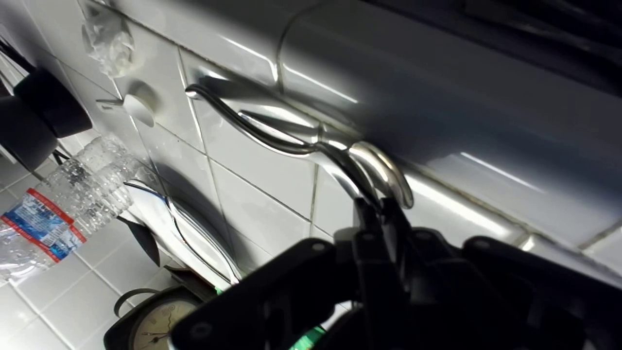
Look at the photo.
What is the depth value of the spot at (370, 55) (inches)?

6.4 in

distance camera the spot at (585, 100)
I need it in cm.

14.7 cm

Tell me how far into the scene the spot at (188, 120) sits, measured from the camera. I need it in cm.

28.9 cm

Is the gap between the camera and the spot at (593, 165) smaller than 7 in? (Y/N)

Y

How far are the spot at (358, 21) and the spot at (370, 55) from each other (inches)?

1.1 in

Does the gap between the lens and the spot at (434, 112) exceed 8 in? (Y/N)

N

